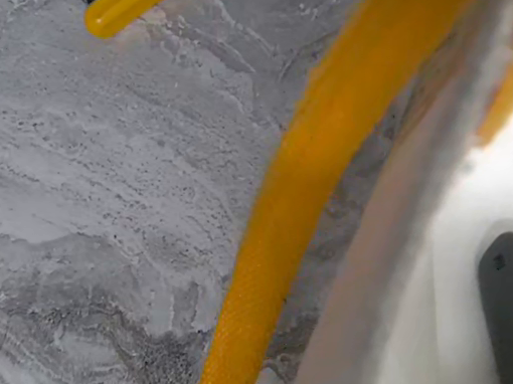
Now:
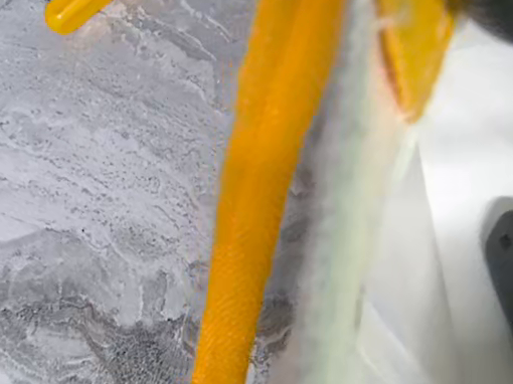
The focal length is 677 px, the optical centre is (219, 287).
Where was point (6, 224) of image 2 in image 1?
[37, 226]
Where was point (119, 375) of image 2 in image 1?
out of view
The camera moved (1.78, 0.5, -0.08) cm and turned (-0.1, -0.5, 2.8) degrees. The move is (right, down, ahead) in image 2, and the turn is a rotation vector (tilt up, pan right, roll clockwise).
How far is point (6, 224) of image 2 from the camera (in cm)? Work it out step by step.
Same point in image 1: (37, 226)
Lens distortion: small
With the camera's turn undone = (37, 226) rotated by (0.1, 0.5, -2.8) degrees = (41, 234)
Shift in x = 41 - 6 = 35 px
Pixels from centre = 41 - 219 = -178 px
Depth = (focal length × move right - pixels from centre × move ahead) / shift = (677 × 1.78 - (-178) × (-0.08)) / 35 = (1205.06 - 14.24) / 35 = 1190.82 / 35 = 34.0 cm
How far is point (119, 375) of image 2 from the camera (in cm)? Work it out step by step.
Same point in image 1: out of view, so can't triangulate
Depth ≈ 31.8 cm
